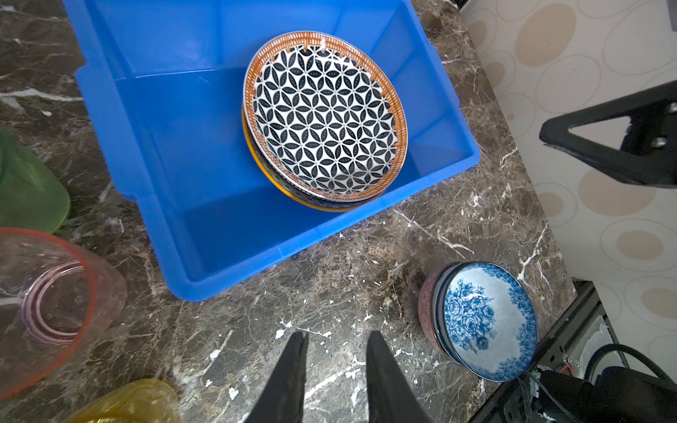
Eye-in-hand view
(1) Would a person facing the camera need to reach to their left to get the blue plastic bin at 168,53?
Solution: No.
(2) If the camera swivels sideways, in which direction, left or right, does the blue-floral bowl at 485,318 get centred before it is lost?
Solution: Right.
